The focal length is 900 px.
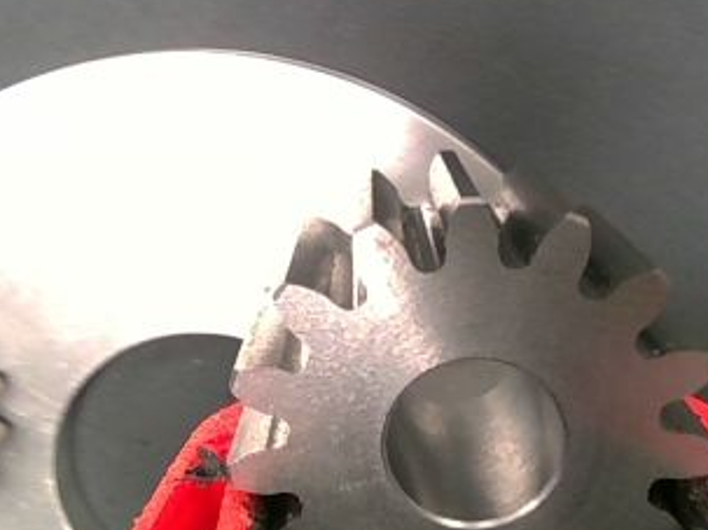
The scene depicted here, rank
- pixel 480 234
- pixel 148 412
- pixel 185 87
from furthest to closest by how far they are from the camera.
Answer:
pixel 148 412 → pixel 185 87 → pixel 480 234

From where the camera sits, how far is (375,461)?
0.253 ft

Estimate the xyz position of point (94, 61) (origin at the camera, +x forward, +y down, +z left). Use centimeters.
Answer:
(13.3, -3.0, 3.9)

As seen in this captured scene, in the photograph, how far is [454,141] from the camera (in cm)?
13.6

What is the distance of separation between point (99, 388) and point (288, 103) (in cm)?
5.9

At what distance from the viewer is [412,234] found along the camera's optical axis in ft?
0.258

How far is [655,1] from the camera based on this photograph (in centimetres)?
13.4

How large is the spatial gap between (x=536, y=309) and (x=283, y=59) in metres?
0.076

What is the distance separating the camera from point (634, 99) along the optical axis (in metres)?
0.139

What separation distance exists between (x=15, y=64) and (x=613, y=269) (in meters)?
0.103

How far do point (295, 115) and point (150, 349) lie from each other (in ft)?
0.154

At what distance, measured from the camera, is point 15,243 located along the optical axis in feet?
0.461

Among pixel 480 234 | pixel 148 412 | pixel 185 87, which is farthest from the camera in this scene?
pixel 148 412

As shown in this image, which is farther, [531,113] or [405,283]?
[531,113]

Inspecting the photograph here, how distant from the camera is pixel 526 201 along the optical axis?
81mm

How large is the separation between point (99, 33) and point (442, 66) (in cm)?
5.3

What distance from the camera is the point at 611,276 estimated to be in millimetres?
75

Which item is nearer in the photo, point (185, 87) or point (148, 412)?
point (185, 87)

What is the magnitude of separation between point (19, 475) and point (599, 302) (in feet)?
0.377

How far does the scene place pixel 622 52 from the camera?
0.448 feet

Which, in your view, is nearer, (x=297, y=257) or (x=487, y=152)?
(x=297, y=257)

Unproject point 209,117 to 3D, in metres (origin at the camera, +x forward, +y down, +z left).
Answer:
(0.134, -0.022, 0.022)

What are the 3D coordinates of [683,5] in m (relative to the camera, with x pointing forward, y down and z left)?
(0.134, -0.040, -0.051)
